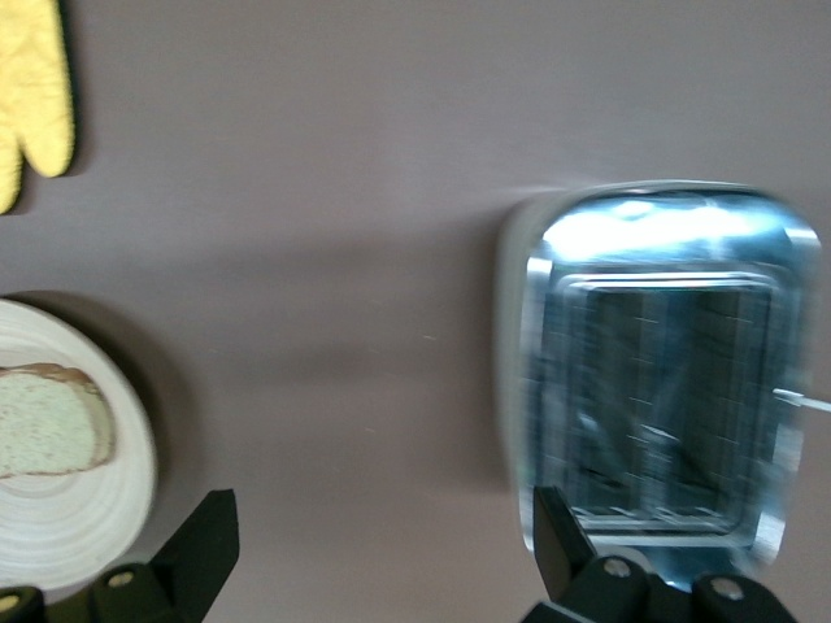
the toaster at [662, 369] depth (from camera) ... 0.290 meters
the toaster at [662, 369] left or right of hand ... Right
